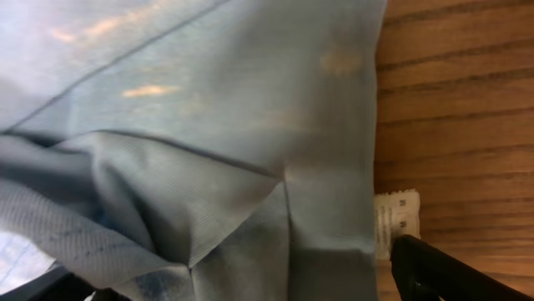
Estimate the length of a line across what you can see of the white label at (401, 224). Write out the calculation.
Actual size ≈ 1.5 cm
Edge pixels: (374, 225), (419, 224)
Apparent size = sqrt((419 - 374)^2 + (225 - 224)^2) = 45 px
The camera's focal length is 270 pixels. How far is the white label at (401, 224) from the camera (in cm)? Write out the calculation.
Depth = focal length * actual size / apparent size = 270 * 1.5 / 45 = 9.0 cm
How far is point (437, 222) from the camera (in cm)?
9.4
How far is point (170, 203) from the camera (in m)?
0.093
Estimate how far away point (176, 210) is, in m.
0.094
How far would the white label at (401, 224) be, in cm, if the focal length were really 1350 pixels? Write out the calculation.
Depth = focal length * actual size / apparent size = 1350 * 1.5 / 45 = 45.0 cm
